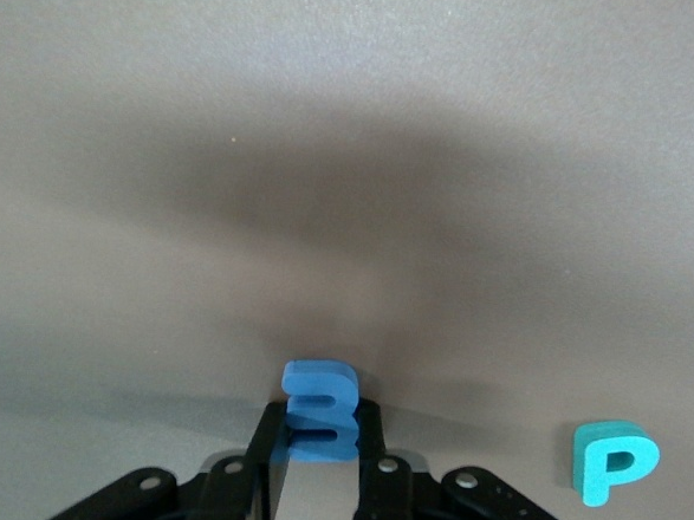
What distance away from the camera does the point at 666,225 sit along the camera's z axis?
13.1cm

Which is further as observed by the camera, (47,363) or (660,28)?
(47,363)

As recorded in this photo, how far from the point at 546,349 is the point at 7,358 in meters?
0.175

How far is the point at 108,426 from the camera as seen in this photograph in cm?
15.9

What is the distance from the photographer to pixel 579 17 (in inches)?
4.39

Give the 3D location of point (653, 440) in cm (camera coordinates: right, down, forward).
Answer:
(10.9, 6.4, 16.1)

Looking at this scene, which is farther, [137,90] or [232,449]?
[232,449]

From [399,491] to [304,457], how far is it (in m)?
0.055

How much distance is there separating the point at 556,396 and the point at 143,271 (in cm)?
14.0

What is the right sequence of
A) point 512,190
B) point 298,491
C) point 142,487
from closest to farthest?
1. point 142,487
2. point 512,190
3. point 298,491

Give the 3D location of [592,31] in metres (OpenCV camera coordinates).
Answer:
(0.061, -0.057, 0.113)

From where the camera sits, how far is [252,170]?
0.126 metres

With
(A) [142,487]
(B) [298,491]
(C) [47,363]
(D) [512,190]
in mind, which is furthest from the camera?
(B) [298,491]

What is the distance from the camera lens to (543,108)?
12.0cm

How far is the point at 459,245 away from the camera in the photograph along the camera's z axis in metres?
0.134

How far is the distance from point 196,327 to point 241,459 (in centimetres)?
4.4

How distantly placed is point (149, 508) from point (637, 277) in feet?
0.480

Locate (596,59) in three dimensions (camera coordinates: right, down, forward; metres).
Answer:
(0.064, -0.051, 0.115)

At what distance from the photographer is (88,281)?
0.139 meters

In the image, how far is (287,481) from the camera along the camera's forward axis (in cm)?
16.9

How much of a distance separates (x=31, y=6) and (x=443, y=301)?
0.440ft

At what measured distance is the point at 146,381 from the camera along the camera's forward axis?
0.499 feet

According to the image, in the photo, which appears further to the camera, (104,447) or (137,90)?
(104,447)
